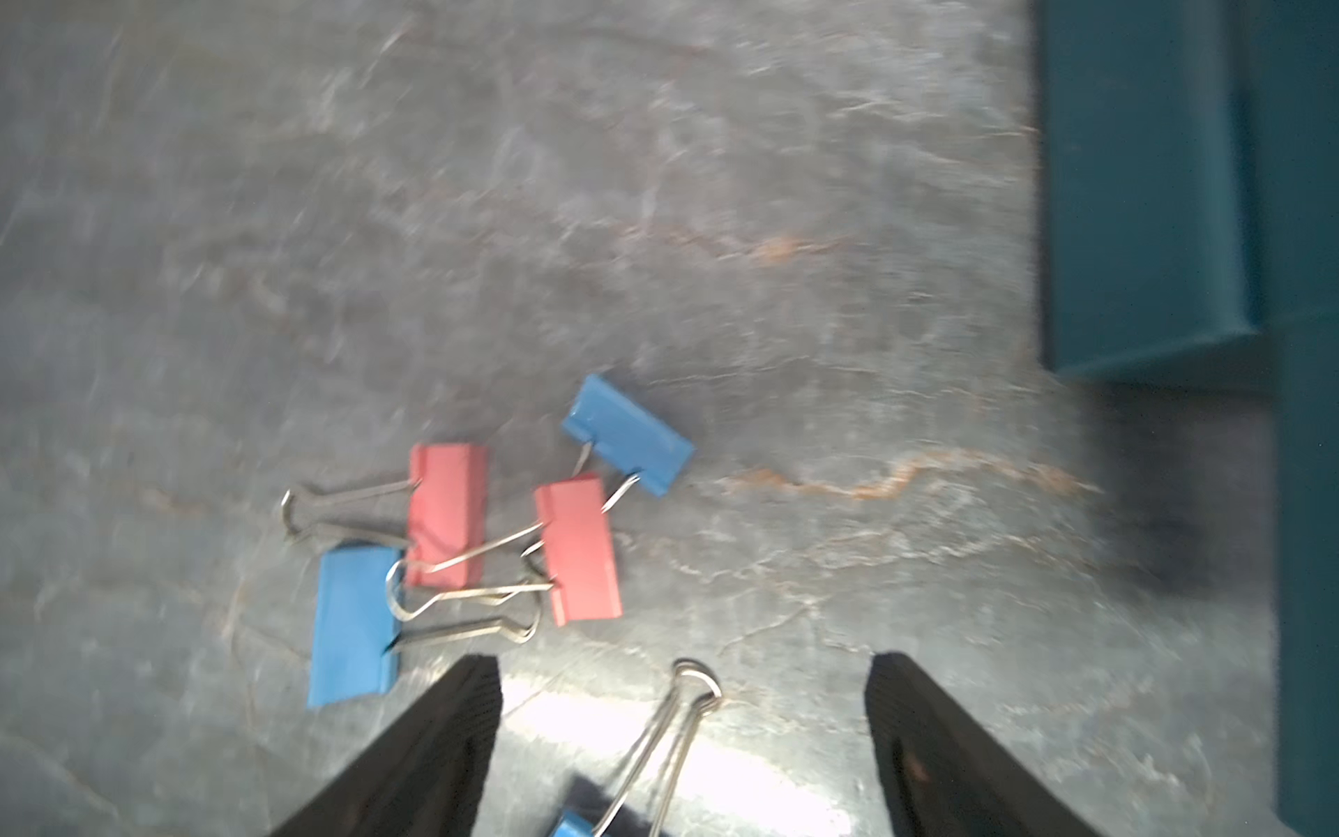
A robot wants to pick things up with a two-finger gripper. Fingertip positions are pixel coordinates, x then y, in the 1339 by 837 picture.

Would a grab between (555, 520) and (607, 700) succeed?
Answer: No

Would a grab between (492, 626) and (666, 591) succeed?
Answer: Yes

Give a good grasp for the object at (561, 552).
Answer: [[567, 434], [605, 659]]

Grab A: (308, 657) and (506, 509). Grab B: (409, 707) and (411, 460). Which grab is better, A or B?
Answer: A

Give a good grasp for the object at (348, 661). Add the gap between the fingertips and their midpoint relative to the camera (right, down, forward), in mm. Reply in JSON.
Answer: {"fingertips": [[309, 585], [516, 504]], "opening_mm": 84, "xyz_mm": [-104, 50, 189]}

